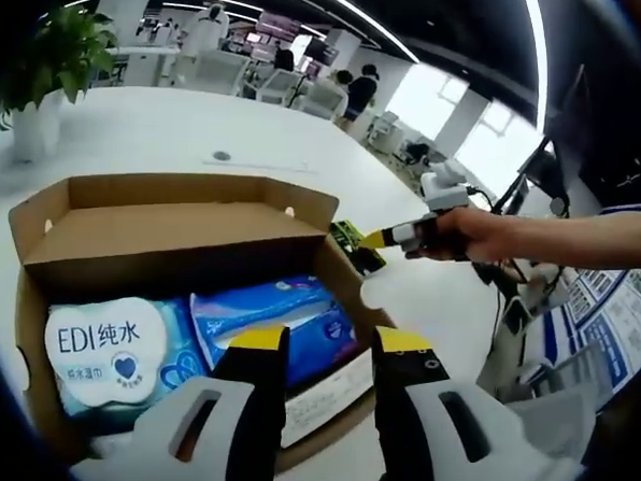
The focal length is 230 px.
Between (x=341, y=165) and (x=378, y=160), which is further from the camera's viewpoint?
(x=378, y=160)

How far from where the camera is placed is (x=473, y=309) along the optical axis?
421 millimetres

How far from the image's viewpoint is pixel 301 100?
106.53 inches

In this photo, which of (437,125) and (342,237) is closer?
(342,237)

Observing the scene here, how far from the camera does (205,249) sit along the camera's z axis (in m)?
0.153

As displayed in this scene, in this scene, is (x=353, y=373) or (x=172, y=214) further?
(x=172, y=214)

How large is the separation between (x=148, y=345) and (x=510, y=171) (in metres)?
5.392

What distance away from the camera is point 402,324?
0.306 meters

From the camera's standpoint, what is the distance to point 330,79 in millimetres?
2740

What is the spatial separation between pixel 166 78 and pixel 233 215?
3.700 meters

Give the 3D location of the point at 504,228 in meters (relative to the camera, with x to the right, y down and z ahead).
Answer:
(0.225, -0.012, 0.212)

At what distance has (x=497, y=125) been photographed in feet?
11.001

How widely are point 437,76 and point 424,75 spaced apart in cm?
36.8

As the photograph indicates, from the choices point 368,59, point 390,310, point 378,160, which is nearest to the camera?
point 390,310

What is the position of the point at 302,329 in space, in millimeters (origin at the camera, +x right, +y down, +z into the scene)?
(-14, 71, 172)

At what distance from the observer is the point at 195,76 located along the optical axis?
1.306m

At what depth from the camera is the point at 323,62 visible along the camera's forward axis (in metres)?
3.020

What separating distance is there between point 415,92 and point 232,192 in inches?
241.15

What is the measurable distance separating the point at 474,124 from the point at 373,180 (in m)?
5.053

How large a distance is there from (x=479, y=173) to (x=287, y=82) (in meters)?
4.190

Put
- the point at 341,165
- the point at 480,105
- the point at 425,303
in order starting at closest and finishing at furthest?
the point at 425,303
the point at 341,165
the point at 480,105

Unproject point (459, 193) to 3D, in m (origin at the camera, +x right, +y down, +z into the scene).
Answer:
(0.194, -0.065, 0.271)

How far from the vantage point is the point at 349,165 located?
684 millimetres
